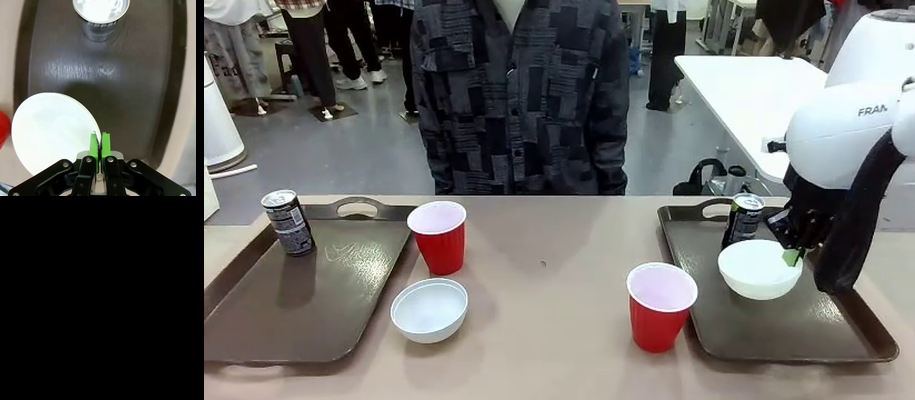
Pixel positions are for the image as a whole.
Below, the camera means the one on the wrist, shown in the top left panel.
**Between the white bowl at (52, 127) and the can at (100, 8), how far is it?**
About 152 mm apart.

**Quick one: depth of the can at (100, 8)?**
The depth is 115 mm.

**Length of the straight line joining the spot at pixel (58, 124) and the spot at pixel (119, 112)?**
I get 118 mm.

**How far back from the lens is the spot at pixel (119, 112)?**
The spot at pixel (119, 112) sits about 262 mm away.

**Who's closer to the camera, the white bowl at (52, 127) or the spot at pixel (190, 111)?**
Pretty sure it's the white bowl at (52, 127).

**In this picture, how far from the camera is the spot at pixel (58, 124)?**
Roughly 186 mm.

